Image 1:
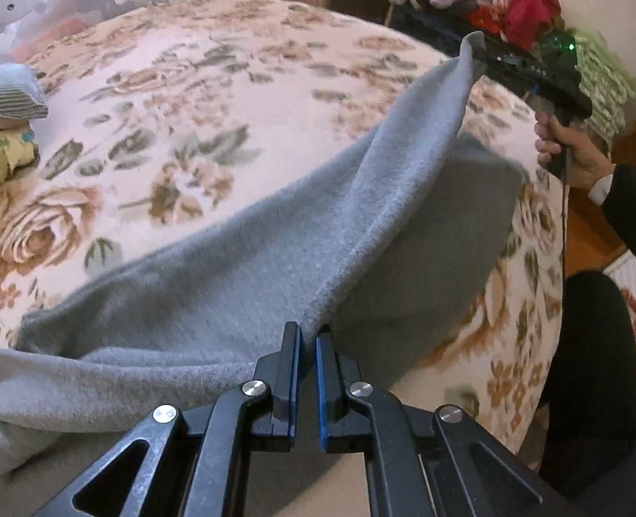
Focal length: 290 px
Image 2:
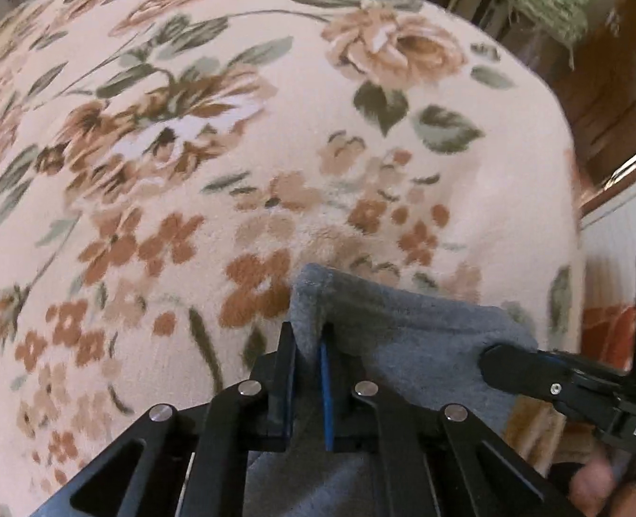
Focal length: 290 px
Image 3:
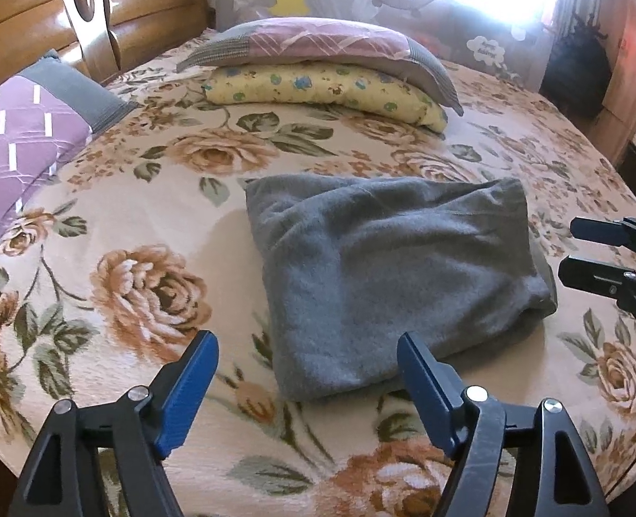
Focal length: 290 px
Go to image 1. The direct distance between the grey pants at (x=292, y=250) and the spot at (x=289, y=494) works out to 16.8 cm.
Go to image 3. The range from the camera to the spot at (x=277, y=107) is 51.7 cm.
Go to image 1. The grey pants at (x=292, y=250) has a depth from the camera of 20.5 cm.
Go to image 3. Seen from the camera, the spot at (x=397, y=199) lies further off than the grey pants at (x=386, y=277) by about 4.3 cm.
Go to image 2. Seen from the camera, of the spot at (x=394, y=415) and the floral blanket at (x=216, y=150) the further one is the floral blanket at (x=216, y=150).
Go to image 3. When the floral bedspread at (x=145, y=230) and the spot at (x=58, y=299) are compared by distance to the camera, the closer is the spot at (x=58, y=299).
